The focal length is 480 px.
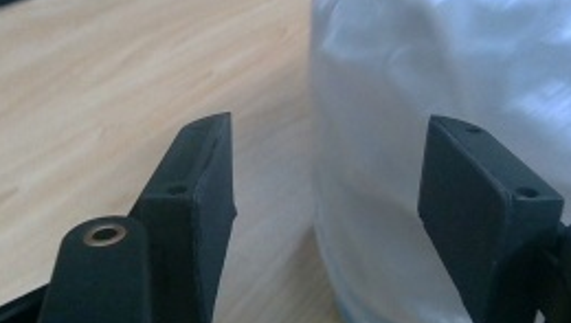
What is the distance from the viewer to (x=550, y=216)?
0.074 meters

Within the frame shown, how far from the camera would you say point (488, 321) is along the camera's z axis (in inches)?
3.22

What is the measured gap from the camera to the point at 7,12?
0.432m

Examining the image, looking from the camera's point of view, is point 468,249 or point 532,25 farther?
point 532,25

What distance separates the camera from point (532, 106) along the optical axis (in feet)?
0.467

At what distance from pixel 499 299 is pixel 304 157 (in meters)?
0.285

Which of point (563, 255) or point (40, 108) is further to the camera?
point (40, 108)

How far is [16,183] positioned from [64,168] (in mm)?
31

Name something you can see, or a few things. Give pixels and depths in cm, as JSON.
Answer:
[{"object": "bag", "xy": [521, 49], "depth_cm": 14.7}]

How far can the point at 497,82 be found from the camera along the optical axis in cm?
14.6

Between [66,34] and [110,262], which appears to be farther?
[66,34]

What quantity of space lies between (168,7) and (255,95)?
0.485 ft

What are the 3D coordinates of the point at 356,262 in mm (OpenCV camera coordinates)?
(33, 46, 221)

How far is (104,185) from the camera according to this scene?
0.326 meters

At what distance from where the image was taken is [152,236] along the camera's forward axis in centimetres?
7.8

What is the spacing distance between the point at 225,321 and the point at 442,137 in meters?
0.216

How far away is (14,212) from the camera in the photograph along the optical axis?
12.03 inches

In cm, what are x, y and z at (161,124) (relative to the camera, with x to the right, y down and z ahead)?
(-9.5, -2.9, 36.6)
